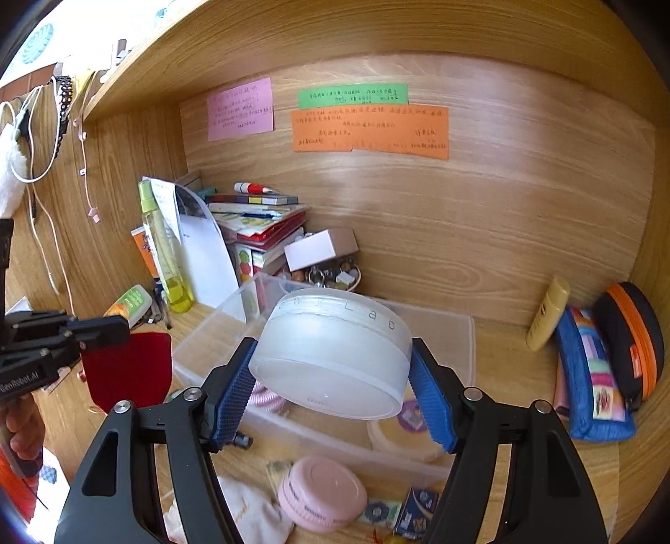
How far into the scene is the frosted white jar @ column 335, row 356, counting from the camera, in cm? 8 centimeters
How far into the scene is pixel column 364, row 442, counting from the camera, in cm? 20 centimeters
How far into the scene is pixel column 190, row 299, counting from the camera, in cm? 39 centimeters
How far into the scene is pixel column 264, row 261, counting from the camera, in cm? 32 centimeters
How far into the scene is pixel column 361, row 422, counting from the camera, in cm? 22 centimeters
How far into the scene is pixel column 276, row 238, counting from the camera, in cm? 32 centimeters
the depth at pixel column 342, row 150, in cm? 31 centimeters
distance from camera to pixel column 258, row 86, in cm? 30 centimeters
